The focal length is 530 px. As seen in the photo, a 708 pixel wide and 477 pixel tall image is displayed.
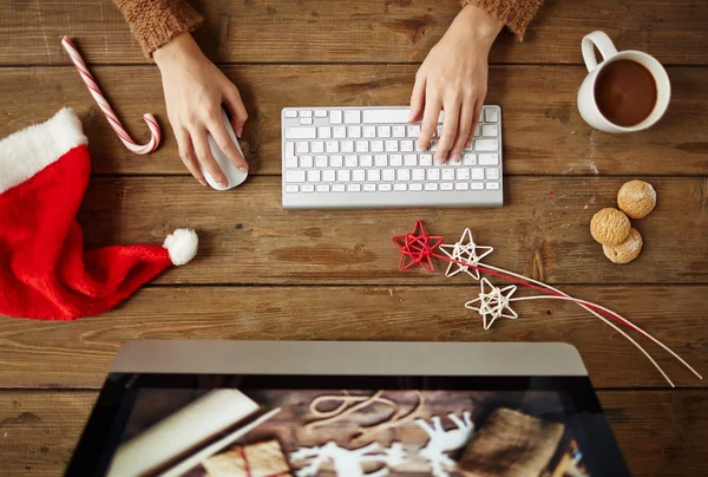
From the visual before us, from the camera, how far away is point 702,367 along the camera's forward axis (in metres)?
0.74

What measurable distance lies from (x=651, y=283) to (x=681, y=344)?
0.09 metres

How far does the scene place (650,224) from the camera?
2.47 feet

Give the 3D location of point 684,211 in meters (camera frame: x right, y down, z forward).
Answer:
(0.47, -0.04, 0.75)

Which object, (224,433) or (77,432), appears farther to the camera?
(77,432)

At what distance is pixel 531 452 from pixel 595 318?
0.32 metres

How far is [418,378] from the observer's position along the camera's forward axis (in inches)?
20.6

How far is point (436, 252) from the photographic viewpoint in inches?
29.3

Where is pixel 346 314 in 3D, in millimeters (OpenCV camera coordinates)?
(-11, 106, 738)

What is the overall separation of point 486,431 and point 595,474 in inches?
4.0

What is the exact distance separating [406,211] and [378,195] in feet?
0.17

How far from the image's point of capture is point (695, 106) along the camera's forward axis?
0.77 metres

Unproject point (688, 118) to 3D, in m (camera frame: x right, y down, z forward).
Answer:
(0.48, -0.17, 0.76)

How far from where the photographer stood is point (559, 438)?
0.50m

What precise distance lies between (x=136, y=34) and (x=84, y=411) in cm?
52

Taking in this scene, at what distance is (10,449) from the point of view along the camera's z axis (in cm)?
72

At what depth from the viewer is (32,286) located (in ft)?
2.27

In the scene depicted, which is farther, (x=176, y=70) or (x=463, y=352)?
(x=176, y=70)

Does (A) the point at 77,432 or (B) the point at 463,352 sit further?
(A) the point at 77,432

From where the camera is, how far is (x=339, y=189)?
0.72m

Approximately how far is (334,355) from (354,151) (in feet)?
0.98
